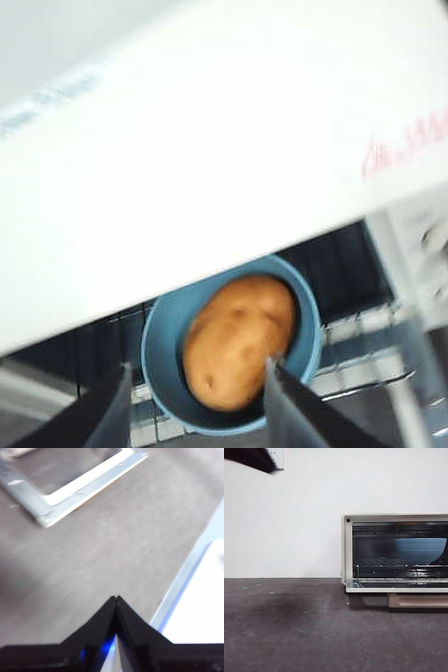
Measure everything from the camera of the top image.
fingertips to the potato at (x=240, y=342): 202 millimeters
